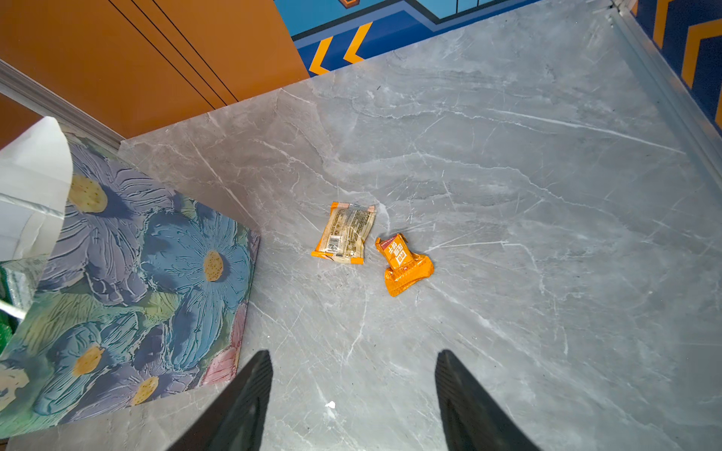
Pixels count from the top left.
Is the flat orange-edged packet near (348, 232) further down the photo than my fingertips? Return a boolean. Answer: false
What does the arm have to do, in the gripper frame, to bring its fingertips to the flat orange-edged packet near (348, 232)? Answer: 0.2cm to the left, then 9.8cm down, then 26.5cm forward
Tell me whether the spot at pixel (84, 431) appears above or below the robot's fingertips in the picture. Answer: below
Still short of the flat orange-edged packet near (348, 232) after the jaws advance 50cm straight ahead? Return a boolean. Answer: false
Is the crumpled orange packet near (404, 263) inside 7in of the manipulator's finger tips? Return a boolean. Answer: false
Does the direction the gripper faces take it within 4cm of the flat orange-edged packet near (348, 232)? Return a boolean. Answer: false
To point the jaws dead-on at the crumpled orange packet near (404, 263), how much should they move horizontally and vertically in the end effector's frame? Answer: 7.4cm to the right, then 11.7cm down
